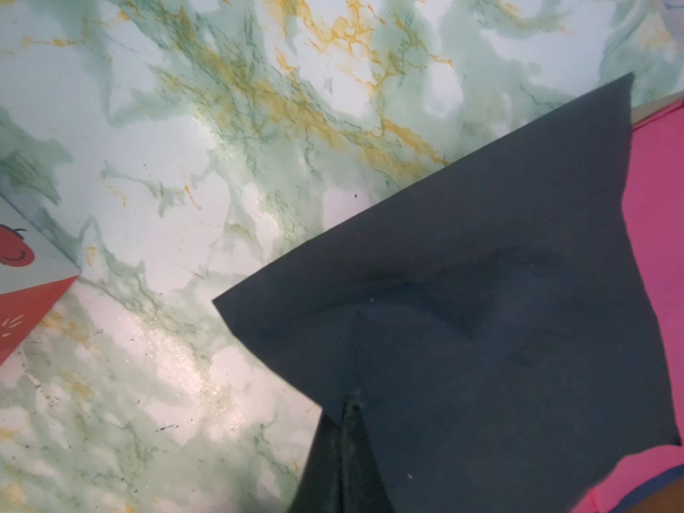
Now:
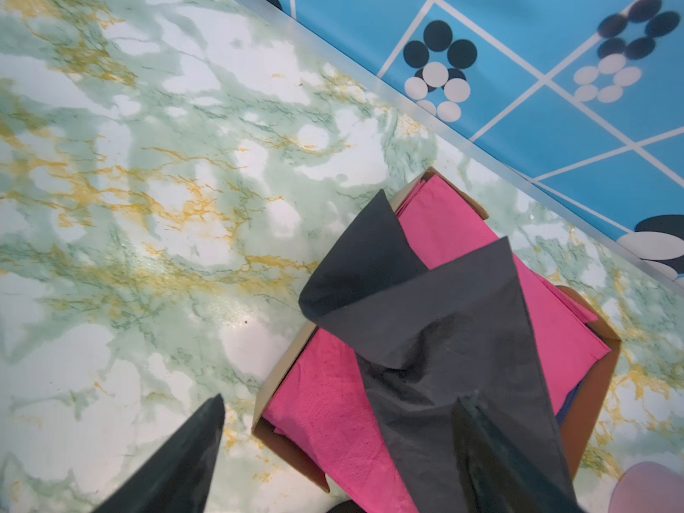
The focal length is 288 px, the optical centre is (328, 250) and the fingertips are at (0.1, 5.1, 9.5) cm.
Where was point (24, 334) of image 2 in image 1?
[130, 99]
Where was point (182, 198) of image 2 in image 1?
[336, 12]
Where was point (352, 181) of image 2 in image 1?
[544, 80]
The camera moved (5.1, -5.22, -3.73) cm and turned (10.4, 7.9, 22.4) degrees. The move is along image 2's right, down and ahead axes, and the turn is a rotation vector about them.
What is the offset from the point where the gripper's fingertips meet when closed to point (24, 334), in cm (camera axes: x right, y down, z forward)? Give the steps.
Same point in image 1: (130, 99)
Lens distortion: small, but non-square pixels can throw off triangulation
Depth by eye ≈ 19.9 cm
Right of the camera ≈ -21.2 cm
Down from the camera ≈ 5.4 cm
Offset = (right, down, depth) - fingertips = (-21.2, 5.4, 19.9) - (0.1, 5.1, 9.5) = (-21.3, 0.3, 10.4) cm
Would closing now pinch that exact spot? no
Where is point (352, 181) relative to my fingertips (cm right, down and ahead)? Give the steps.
Same point in image 1: (544, 80)
Lens distortion: small
Corrected for the turn = (544, 80) rotated by (-10.4, -7.9, -22.4) degrees = (415, 103)
Parallax in y = 103 - 181 = -78 px
Pixels from centre = 103 - 250 = -147 px
Depth = (focal length · move down - pixels from centre · move ahead) / parallax = (288 · (-5.22) - (-147) · (-3.73)) / (-78) = (-1503.36 - 548.31) / (-78) = -2051.67 / (-78) = 26.3 cm
Right of the camera ≈ 2.1 cm
Down from the camera ≈ -5.9 cm
Offset = (right, down, depth) - fingertips = (2.1, -5.9, 26.3) - (0.1, 5.1, 9.5) = (2.0, -11.0, 16.8) cm
Would closing now pinch that exact spot? no
